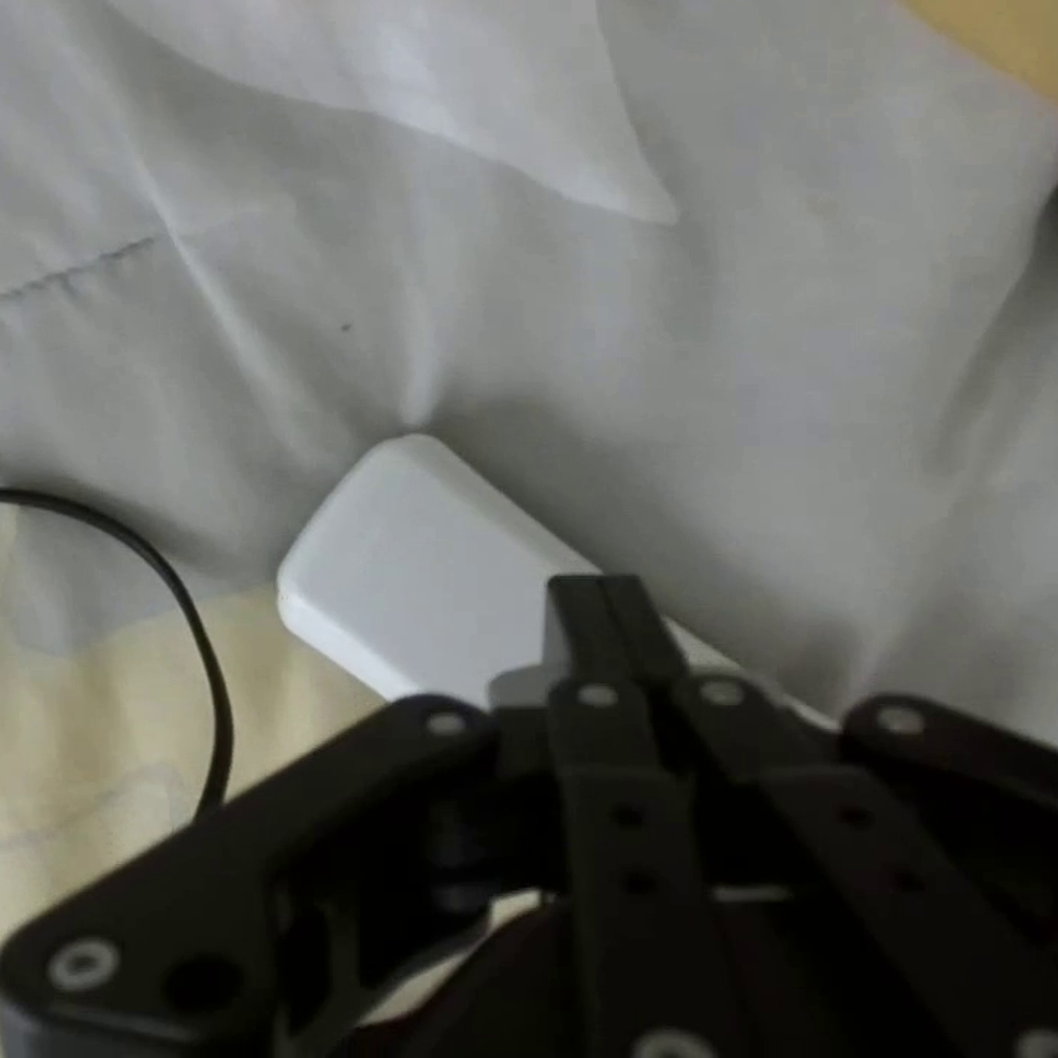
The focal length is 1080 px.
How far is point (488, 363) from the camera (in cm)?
21.5
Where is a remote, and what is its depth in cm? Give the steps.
Pixel: (432, 578)
Endpoints: (365, 682), (499, 491)
Size in the image = √((499 − 365)² + (682 − 491)²) = 233 px
True size ≈ 4.5 cm
Depth = focal length × true size ÷ size in the image = 1080 × 4.5 ÷ 233 = 20.9 cm
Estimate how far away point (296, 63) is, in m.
0.201
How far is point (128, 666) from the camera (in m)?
0.226
